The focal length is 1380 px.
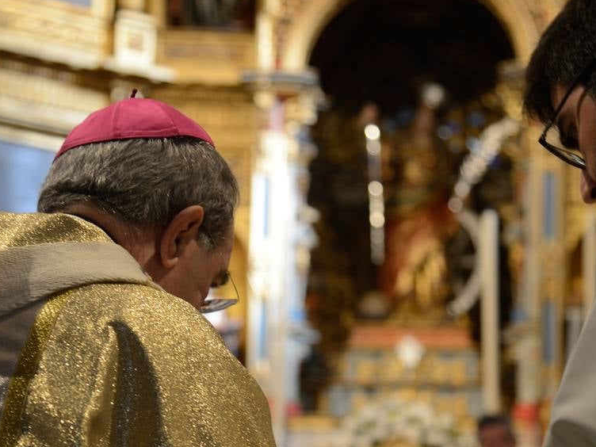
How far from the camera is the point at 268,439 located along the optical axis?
6.43 feet

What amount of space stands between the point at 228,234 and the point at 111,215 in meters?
0.24

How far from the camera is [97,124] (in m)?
2.20

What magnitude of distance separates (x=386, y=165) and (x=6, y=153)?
2725mm

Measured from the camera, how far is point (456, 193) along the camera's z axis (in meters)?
9.56

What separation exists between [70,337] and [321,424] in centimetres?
683

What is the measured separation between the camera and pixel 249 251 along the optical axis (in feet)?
28.9

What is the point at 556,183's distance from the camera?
8926 millimetres

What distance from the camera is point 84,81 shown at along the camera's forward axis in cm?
880

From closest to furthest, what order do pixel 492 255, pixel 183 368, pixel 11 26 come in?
pixel 183 368
pixel 492 255
pixel 11 26

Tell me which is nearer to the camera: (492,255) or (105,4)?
(492,255)

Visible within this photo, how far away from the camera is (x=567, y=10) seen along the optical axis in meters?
2.14

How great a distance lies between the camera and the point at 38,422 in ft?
5.97

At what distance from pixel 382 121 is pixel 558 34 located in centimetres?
782

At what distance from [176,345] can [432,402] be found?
7.08 metres

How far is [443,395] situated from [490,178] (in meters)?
1.58

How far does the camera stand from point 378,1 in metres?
10.0

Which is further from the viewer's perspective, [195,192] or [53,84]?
[53,84]

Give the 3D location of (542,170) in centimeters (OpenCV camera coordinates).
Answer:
(155, -33, 894)

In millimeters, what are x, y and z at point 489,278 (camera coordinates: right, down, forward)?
(1003, 290, 7337)

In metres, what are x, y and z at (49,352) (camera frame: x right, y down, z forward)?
(-0.34, 0.18, 1.88)

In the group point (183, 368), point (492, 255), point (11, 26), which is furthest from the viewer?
point (11, 26)

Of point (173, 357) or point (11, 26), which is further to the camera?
point (11, 26)
